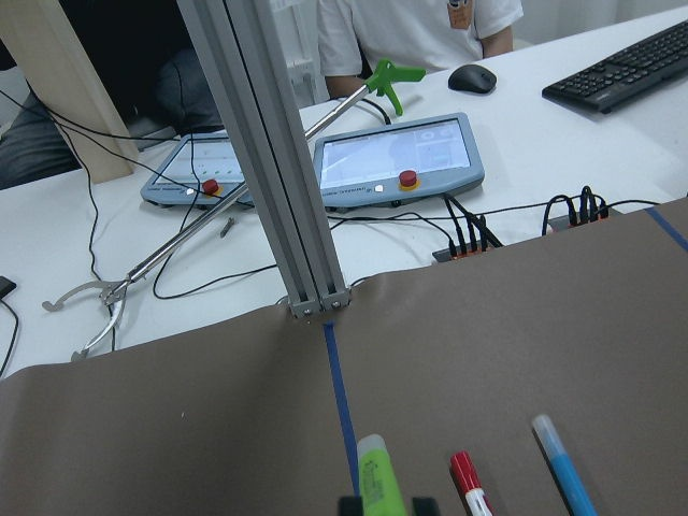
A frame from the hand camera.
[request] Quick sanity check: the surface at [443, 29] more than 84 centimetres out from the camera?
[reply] Yes.
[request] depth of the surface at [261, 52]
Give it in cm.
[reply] Looks like 37.8 centimetres.
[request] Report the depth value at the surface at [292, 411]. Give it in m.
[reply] It's about 0.484 metres away.
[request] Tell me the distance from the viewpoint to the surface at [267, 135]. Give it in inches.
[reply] It's 16.5 inches away.
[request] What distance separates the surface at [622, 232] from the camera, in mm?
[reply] Its depth is about 570 millimetres.
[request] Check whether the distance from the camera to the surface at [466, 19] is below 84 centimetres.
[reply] No.
